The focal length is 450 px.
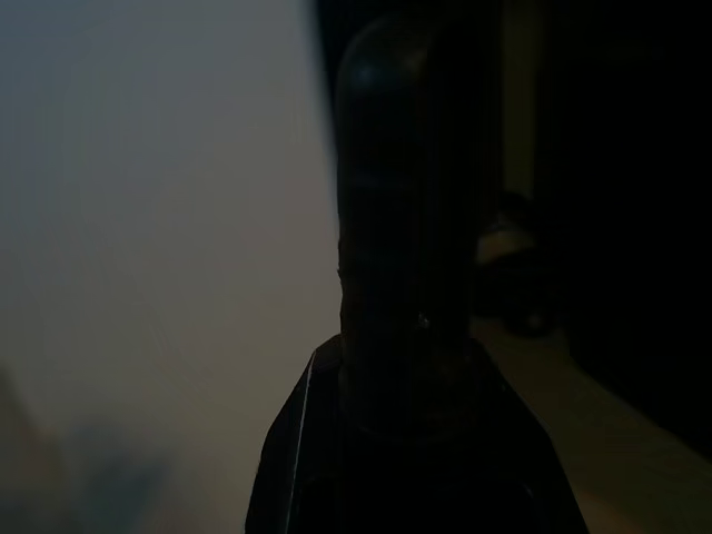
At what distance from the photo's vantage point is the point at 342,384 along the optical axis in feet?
0.230

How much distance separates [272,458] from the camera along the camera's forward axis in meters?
0.067

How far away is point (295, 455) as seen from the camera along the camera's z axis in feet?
0.207
